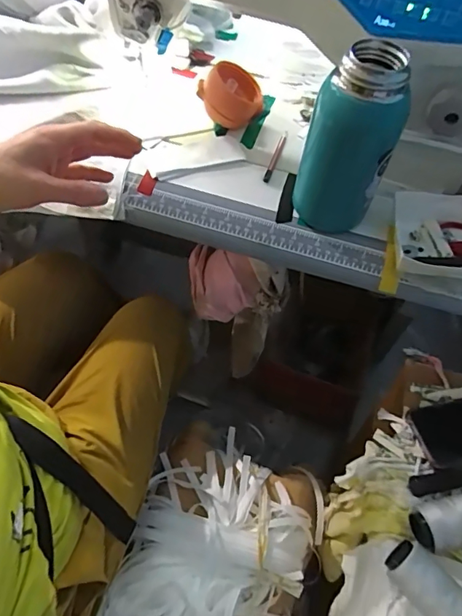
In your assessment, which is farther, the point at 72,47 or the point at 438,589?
the point at 72,47

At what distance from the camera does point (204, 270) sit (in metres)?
0.68

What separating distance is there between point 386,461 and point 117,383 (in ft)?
1.11

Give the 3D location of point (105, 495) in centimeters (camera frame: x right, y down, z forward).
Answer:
(-12.8, 19.0, 46.7)

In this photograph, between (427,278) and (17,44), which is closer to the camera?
(427,278)

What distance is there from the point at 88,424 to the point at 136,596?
20.5 centimetres

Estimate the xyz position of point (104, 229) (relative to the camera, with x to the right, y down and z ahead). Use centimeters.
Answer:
(-36.0, -22.2, 130.8)

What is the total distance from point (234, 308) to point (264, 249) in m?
0.20

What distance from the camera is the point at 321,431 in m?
1.13

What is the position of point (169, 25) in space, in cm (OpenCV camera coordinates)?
(-6.9, -31.4, 51.2)

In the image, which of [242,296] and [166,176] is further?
[242,296]

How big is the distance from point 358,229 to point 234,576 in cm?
43.2

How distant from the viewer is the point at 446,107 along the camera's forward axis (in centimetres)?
43.6

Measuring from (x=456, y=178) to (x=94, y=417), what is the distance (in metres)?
0.50

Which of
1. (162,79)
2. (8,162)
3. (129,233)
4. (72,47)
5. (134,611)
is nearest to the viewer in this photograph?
(8,162)

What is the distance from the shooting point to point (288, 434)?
3.736ft

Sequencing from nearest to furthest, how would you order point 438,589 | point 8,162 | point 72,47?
1. point 8,162
2. point 438,589
3. point 72,47

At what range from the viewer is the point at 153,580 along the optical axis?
1.771ft

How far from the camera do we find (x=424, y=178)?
52.8 centimetres

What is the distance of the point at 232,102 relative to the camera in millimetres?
529

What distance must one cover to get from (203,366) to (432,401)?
69.0cm

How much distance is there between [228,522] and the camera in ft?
1.92

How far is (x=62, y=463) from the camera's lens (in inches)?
17.06
